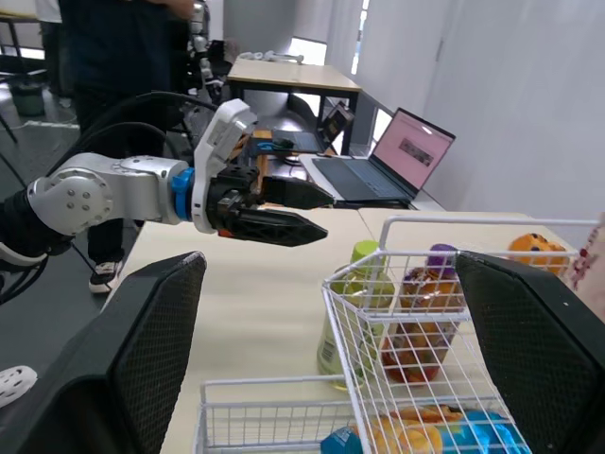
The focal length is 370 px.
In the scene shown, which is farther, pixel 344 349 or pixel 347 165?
pixel 347 165

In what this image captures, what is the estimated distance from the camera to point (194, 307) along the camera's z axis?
93 mm

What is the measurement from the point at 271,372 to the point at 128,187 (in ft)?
0.760

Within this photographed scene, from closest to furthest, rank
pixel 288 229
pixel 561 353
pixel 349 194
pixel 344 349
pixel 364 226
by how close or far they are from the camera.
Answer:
1. pixel 561 353
2. pixel 344 349
3. pixel 288 229
4. pixel 364 226
5. pixel 349 194

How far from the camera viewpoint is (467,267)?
0.098 m

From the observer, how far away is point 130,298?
0.225 feet

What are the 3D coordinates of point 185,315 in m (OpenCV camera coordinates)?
(-0.027, 0.020, 0.085)

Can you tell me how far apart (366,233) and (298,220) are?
1.277 feet

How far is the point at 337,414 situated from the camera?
1.147 feet

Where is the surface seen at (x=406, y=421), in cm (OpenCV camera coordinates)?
(7.5, 13.9, 26.5)

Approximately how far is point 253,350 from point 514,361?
0.366 metres

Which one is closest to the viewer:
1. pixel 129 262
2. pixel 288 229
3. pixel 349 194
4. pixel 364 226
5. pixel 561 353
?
pixel 561 353

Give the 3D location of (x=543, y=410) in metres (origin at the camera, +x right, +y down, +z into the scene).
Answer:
(0.045, 0.034, 0.068)

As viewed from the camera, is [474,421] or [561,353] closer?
[561,353]

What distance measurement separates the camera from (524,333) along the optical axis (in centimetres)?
7.3

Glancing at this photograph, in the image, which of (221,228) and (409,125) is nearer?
(221,228)

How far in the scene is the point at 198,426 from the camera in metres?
0.279

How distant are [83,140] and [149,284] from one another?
357 millimetres

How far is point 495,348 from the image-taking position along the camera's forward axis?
0.274 feet

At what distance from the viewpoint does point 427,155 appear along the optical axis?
1107mm

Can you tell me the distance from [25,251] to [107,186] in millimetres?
94

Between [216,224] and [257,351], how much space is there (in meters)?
0.172

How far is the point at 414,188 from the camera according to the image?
3.681ft
